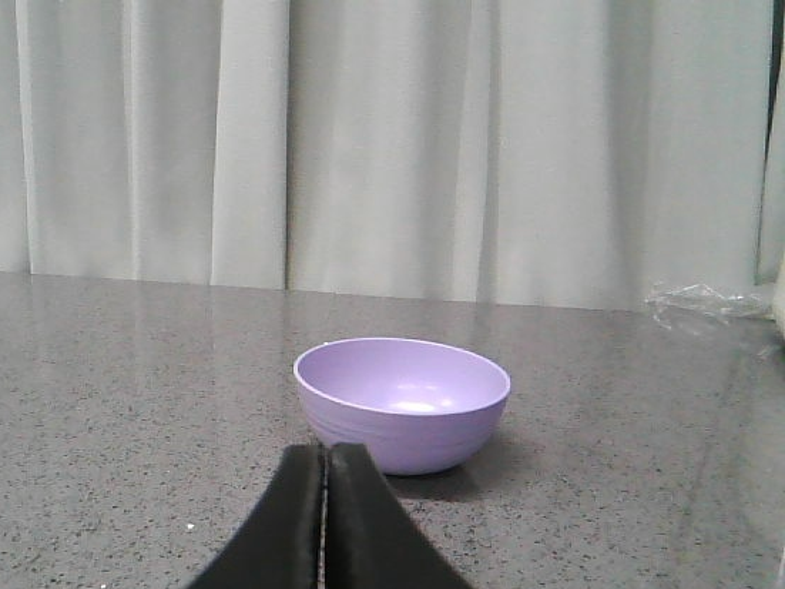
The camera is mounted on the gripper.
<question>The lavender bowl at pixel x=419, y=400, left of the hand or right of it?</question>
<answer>right</answer>
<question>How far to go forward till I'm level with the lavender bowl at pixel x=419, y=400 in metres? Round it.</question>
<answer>0.33 metres</answer>
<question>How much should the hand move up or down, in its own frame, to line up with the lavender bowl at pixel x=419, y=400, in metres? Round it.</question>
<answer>down by 0.16 metres</answer>
